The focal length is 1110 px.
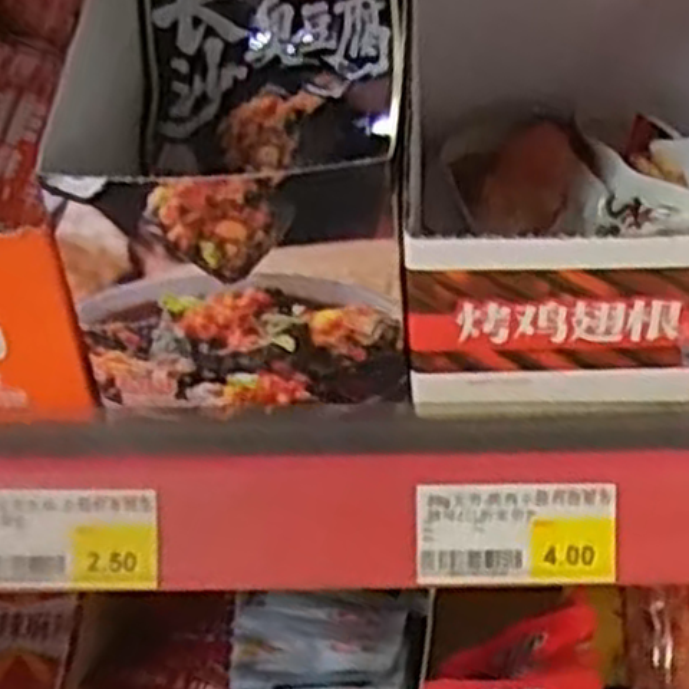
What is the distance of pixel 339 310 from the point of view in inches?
12.75

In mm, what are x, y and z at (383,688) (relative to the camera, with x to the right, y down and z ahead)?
(17, 143, 462)

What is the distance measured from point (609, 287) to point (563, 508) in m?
0.072

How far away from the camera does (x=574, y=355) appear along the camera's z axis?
33.3 centimetres

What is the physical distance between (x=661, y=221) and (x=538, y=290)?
82mm

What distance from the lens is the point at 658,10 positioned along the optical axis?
42.6cm

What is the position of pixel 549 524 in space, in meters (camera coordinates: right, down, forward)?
(0.063, 0.056, 0.339)

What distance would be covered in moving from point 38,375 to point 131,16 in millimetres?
126

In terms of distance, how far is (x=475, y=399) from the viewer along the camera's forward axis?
34.3 cm

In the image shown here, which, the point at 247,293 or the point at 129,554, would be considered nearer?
the point at 247,293

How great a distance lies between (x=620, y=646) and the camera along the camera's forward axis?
1.646 feet

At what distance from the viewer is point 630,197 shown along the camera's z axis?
38.7 cm

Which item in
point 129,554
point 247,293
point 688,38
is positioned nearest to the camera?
point 247,293

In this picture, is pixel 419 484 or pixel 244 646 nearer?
pixel 419 484

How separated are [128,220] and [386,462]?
0.353ft

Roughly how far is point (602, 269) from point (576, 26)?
0.159 m

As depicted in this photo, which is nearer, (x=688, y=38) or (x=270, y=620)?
(x=688, y=38)

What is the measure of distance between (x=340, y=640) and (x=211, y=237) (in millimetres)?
234

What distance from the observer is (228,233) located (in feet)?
1.004

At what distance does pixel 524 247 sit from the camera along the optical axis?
12.12 inches

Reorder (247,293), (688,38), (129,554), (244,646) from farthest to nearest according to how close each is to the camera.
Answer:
(244,646) → (688,38) → (129,554) → (247,293)

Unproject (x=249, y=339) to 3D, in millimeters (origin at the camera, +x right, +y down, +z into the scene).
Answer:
(-27, -1, 329)

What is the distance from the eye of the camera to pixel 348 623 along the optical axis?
0.482 metres
